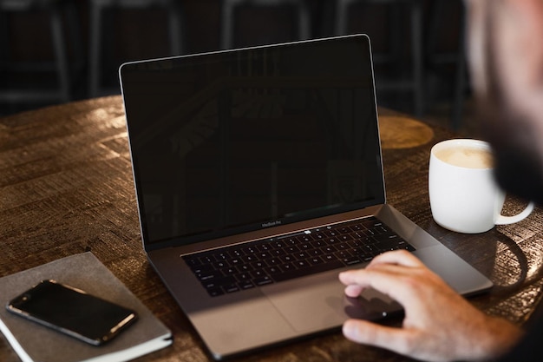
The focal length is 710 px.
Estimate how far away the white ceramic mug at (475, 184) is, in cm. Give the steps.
Edges: (430, 204), (534, 204)
Actual size parallel to the image plane ≈ 15.8 cm
Apparent size = 534 − 430 = 104 px
Distance = focal length × actual size / apparent size = 710 × 15.8 / 104 = 107.9 cm
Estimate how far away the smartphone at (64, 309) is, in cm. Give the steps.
Edges: (6, 306), (138, 317)
Actual size parallel to the image plane ≈ 16.0 cm
Apparent size = √((138 − 6)² + (317 − 306)²) = 132 px
Distance = focal length × actual size / apparent size = 710 × 16.0 / 132 = 86.1 cm
